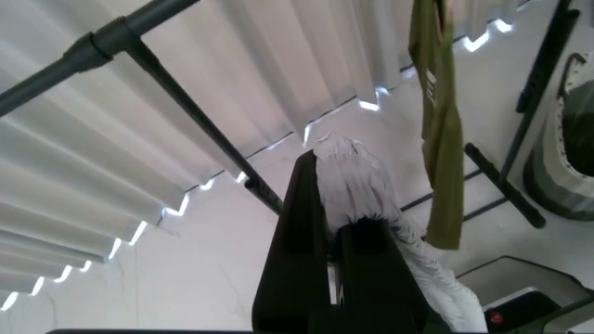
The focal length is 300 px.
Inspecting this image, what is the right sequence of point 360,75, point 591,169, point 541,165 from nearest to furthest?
point 541,165
point 591,169
point 360,75

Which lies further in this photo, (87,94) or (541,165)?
(87,94)

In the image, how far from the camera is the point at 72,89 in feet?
3.44

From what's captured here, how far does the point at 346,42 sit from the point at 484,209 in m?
0.88

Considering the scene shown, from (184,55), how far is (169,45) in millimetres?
62

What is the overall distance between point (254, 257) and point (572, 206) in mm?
1164

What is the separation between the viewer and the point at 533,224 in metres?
1.05

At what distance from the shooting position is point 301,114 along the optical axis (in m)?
1.57

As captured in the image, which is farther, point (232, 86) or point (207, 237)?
point (207, 237)

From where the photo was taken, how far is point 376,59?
4.650ft

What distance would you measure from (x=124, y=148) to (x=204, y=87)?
18.35 inches

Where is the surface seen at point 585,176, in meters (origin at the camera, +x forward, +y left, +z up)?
(0.699, -0.679, -0.018)

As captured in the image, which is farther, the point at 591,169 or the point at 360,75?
the point at 360,75

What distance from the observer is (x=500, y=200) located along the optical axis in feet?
3.71

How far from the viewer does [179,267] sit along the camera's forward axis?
1.50 m

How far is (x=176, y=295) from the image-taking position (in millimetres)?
1421

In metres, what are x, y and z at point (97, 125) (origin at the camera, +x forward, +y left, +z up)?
(1.201, 0.793, 0.174)

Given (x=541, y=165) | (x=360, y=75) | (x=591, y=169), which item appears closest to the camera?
(x=541, y=165)

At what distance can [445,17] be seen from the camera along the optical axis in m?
0.45

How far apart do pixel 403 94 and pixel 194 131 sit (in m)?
1.04

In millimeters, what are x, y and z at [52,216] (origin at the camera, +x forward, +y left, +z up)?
(1401, 1141, -224)

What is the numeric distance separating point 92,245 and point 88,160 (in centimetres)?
63.2

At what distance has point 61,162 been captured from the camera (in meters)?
1.23
